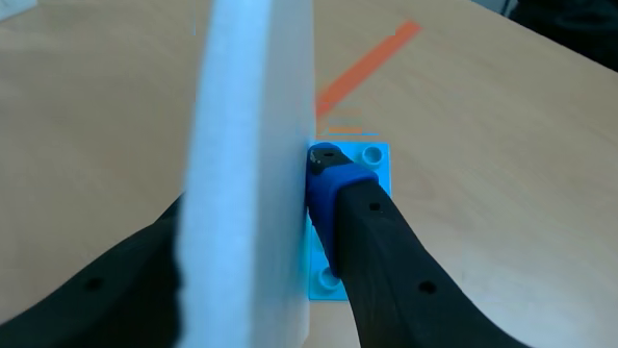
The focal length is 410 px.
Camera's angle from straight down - 33°
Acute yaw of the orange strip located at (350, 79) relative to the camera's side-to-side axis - 51°
